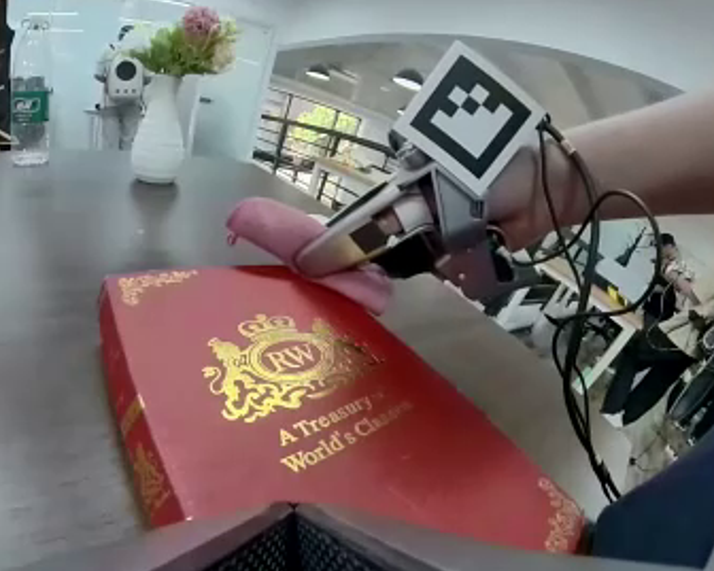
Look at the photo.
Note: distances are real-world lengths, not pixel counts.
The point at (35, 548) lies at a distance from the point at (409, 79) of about 588.0 centimetres.
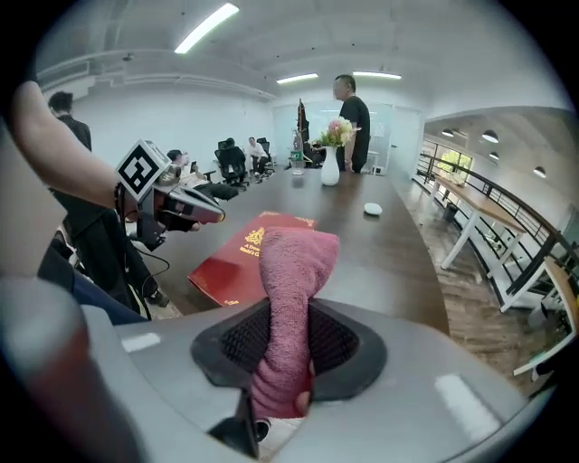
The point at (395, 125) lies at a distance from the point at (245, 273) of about 528.7 centimetres.
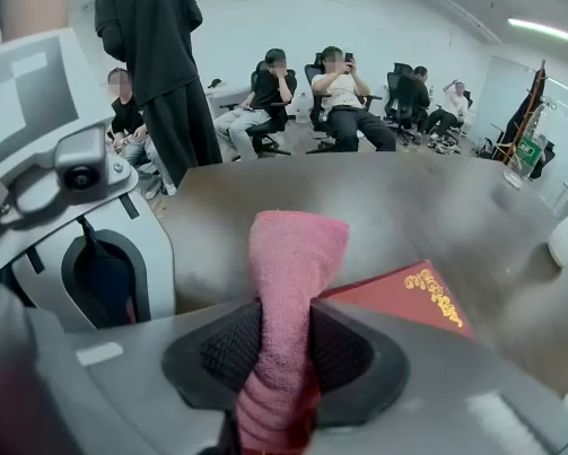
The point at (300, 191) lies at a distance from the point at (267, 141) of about 182.0 centimetres.
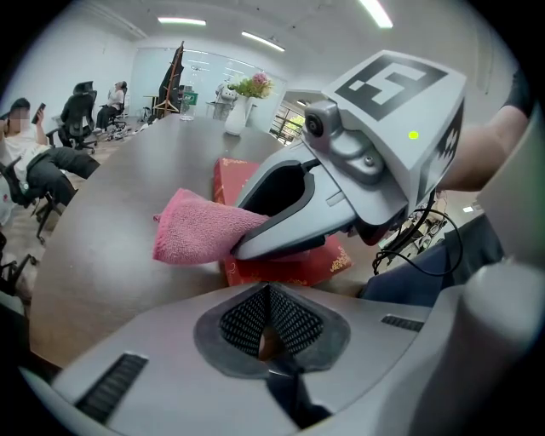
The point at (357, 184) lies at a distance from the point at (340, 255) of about 14.2 centimetres.
